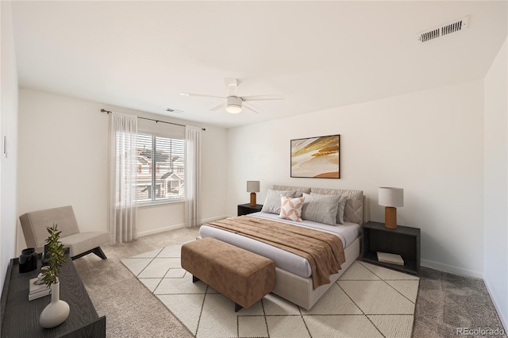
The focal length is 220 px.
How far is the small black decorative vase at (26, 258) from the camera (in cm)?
173.9
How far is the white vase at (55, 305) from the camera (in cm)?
116.8
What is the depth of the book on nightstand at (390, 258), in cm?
305.9
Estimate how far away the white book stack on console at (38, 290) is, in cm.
143.3
